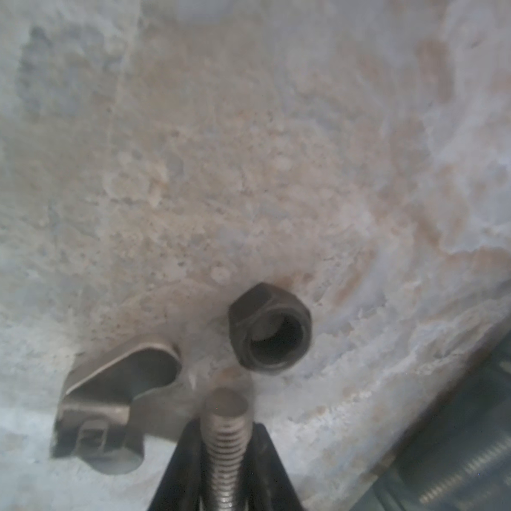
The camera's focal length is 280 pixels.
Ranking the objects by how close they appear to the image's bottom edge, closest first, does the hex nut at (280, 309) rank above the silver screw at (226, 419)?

No

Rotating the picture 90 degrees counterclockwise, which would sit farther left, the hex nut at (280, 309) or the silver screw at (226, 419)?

The hex nut

